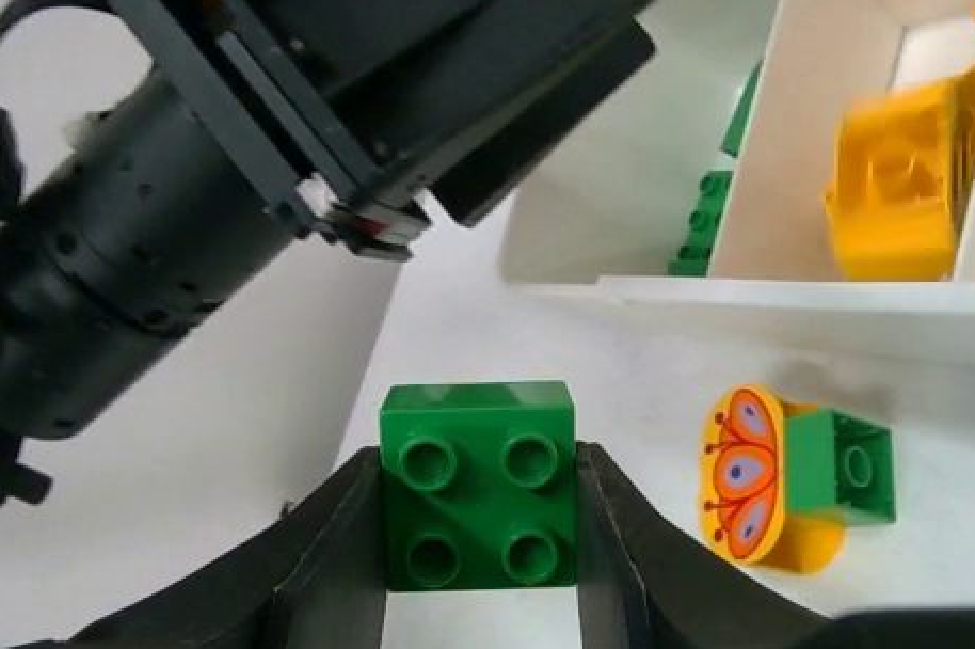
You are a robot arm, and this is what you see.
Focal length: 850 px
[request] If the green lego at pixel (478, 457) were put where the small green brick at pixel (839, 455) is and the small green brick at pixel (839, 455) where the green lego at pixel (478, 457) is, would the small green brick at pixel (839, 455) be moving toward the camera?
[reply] yes
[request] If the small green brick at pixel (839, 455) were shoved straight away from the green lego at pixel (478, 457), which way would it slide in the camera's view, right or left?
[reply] right
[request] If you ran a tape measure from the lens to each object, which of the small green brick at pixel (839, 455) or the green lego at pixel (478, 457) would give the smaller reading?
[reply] the green lego
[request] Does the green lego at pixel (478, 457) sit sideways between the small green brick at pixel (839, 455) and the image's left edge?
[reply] yes
